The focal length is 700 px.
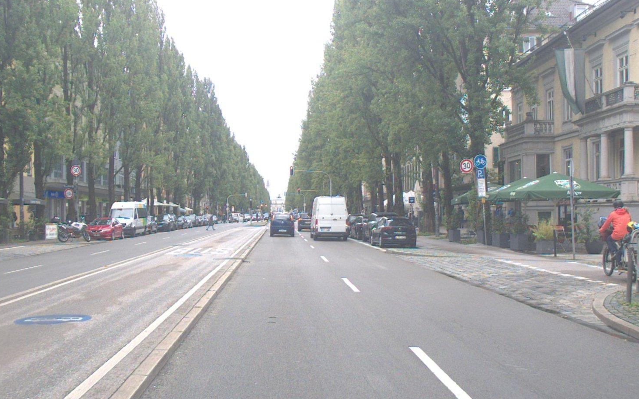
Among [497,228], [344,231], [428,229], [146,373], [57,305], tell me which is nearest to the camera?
[146,373]

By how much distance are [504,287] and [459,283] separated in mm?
1141

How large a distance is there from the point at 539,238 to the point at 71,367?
22.3 metres

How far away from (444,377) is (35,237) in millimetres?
41647

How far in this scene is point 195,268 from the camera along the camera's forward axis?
59.4 feet

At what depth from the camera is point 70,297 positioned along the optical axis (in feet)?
39.0

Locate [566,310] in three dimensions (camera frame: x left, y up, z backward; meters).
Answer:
(-3.95, -1.70, -11.37)

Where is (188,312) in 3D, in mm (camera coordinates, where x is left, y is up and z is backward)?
(1915, -1573, -10153)

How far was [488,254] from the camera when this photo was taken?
24.4 meters

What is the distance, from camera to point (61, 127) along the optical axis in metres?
41.0

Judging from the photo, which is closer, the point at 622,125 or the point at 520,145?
the point at 622,125

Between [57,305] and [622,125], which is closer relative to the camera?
[57,305]

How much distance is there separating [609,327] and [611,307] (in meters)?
1.42

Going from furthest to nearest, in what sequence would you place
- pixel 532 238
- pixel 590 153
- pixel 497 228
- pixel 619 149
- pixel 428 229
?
1. pixel 428 229
2. pixel 590 153
3. pixel 619 149
4. pixel 497 228
5. pixel 532 238

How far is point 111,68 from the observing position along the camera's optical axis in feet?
207

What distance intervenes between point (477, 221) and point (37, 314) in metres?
27.8

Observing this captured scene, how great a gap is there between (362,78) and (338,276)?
144ft

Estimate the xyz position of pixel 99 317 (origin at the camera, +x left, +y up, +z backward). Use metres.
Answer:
(3.03, -1.56, -9.55)

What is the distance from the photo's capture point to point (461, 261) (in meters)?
22.2

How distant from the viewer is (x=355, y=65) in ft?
166

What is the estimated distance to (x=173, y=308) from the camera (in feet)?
34.3

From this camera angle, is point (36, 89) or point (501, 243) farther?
point (36, 89)

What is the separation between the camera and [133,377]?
6042mm
